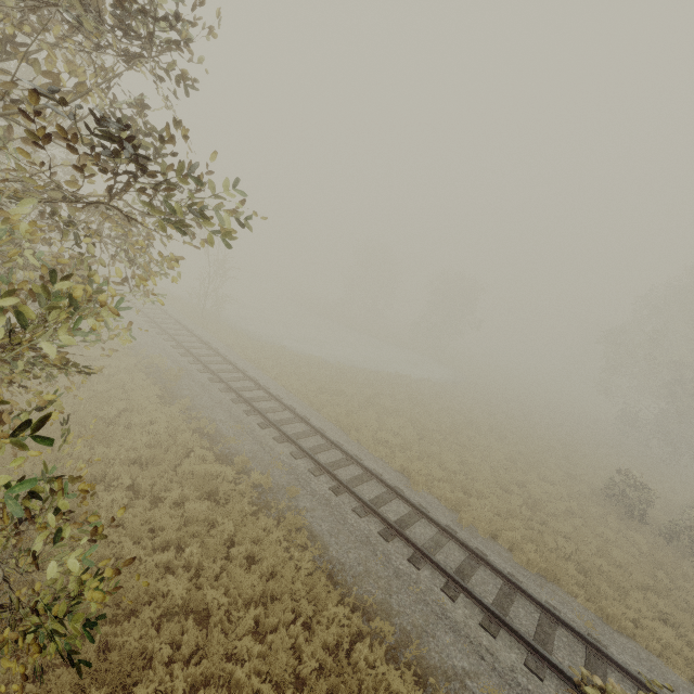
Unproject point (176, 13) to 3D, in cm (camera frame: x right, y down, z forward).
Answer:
(-130, -253, 264)

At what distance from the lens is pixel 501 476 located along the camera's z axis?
1570 cm

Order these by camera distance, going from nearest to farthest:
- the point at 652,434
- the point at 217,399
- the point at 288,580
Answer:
the point at 288,580 < the point at 217,399 < the point at 652,434

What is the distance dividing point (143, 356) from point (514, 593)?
1668cm

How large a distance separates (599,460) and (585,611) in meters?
16.9

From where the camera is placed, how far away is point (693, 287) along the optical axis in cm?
2864

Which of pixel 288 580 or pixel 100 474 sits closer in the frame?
pixel 288 580

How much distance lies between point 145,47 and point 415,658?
10154 millimetres

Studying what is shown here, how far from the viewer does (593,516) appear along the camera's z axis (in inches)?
611

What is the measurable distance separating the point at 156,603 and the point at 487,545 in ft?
30.2

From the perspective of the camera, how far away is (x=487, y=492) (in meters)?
14.1

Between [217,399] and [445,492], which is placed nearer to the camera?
[445,492]

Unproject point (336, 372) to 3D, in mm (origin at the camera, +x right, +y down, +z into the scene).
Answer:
(-732, 1812, 24672)

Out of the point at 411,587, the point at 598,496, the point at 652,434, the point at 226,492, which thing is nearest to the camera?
the point at 411,587

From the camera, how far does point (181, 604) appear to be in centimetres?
687

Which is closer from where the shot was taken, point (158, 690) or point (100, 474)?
point (158, 690)

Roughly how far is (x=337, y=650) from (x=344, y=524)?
2910 millimetres

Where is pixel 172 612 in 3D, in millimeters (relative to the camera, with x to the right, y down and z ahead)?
(-3366, 5128, 6711)
